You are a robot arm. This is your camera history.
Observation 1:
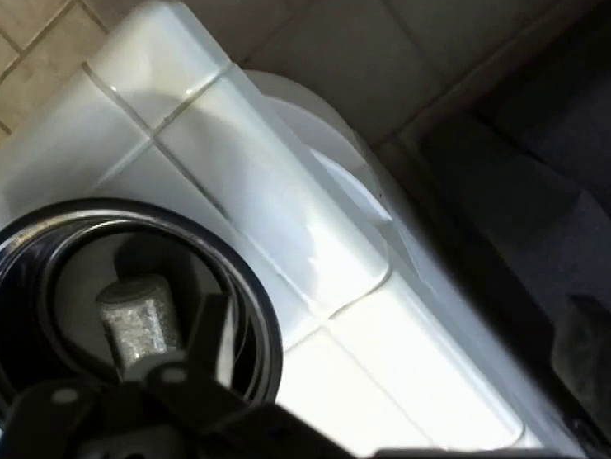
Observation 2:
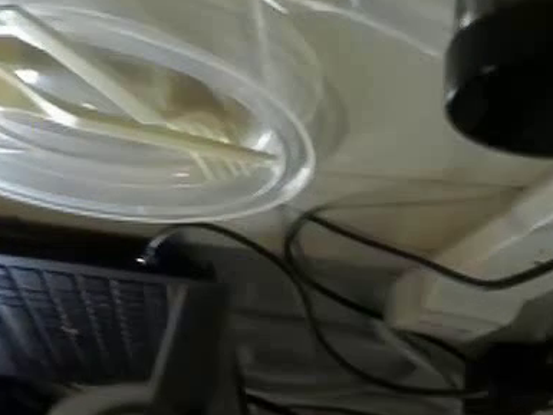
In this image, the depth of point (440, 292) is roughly 561 mm.
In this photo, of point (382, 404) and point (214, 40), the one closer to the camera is point (214, 40).
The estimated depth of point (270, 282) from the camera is 601 mm.
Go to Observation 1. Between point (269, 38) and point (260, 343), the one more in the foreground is point (260, 343).
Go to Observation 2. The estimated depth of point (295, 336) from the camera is 688 mm.
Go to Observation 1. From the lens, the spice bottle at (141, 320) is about 337 mm away.
